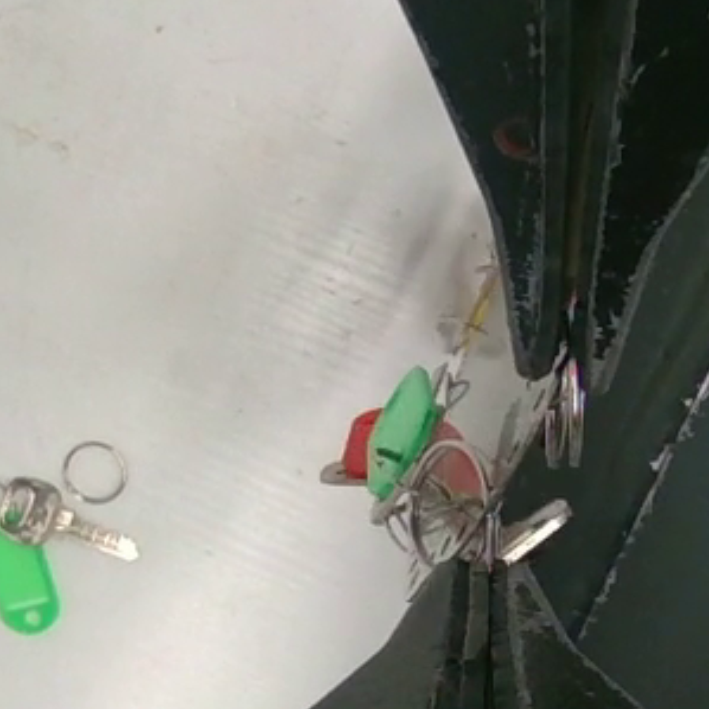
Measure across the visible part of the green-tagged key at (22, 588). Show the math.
Physical size ≈ 3.8 cm
Opposite edges: (6, 537), (37, 632)
Size in the image = sqrt((37 - 6)^2 + (632 - 537)^2) = 100 px
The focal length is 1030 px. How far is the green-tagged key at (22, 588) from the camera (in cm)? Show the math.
Depth = focal length * physical size / size in the image = 1030 * 3.8 / 100 = 39.1 cm
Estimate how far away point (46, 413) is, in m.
0.38
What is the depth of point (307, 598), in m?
0.40
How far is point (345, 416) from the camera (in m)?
0.39
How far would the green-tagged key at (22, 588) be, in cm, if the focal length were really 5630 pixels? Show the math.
Depth = focal length * physical size / size in the image = 5630 * 3.8 / 100 = 213.9 cm
